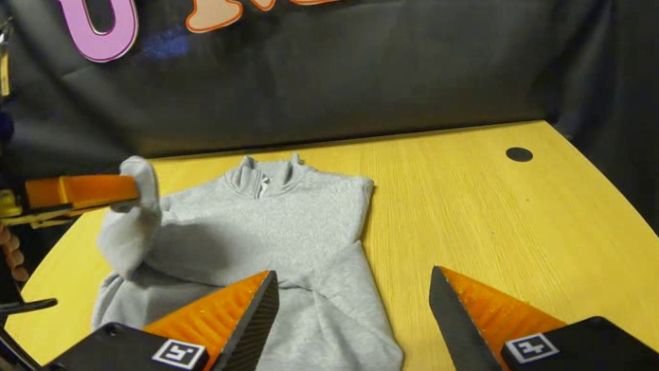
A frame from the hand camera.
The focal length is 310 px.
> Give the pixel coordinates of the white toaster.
I can't tell, because I don't see any white toaster.
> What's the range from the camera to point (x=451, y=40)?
The camera is 50.2 centimeters from point (x=451, y=40).
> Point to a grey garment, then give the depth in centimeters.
(x=304, y=273), 35.4 centimeters
